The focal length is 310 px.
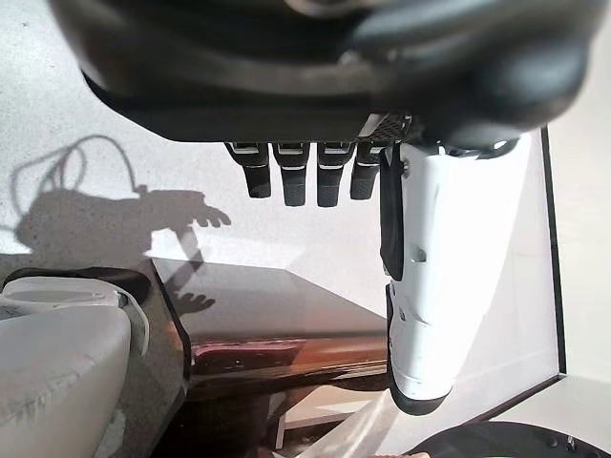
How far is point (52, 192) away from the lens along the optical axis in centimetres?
40.9

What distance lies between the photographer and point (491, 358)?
835 millimetres

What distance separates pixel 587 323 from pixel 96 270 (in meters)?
1.43

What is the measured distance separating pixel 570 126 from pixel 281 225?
121.3cm

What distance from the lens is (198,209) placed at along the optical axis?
49.2 cm

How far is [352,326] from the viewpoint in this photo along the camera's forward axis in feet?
0.98

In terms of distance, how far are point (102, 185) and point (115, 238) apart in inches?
3.00

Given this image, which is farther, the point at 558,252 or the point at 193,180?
the point at 558,252

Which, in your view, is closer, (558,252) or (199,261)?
(199,261)

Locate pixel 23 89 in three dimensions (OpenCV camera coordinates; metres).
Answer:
(-0.375, -0.174, 0.396)

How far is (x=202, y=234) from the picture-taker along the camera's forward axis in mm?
494

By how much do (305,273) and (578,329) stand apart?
1.11 metres

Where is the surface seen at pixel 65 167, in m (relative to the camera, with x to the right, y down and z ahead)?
(-0.335, -0.076, 0.416)

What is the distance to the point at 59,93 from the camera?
0.42m

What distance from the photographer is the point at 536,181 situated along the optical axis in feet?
3.53

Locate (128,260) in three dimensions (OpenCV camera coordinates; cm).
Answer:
(-26.9, 5.4, 44.8)

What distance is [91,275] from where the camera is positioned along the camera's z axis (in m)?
0.40

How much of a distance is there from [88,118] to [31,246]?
0.611 feet

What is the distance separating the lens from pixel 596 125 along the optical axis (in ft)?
3.51

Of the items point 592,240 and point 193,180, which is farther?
point 592,240

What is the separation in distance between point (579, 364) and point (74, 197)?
59.73 inches
